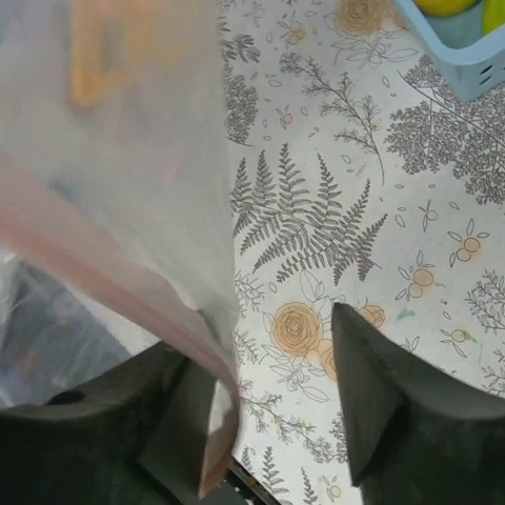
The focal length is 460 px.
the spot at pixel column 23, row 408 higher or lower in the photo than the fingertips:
Lower.
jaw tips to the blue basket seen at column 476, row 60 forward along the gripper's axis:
0.13m.
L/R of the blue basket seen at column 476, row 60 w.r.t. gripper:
Right.
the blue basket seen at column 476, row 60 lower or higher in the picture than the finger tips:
Higher.
